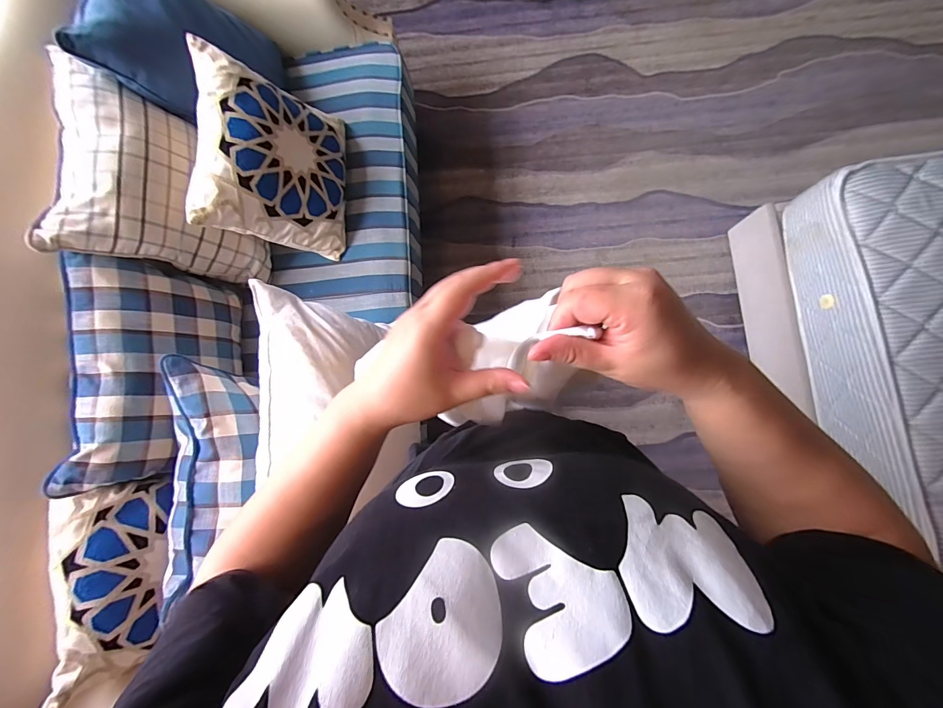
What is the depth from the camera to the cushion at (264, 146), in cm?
100.6
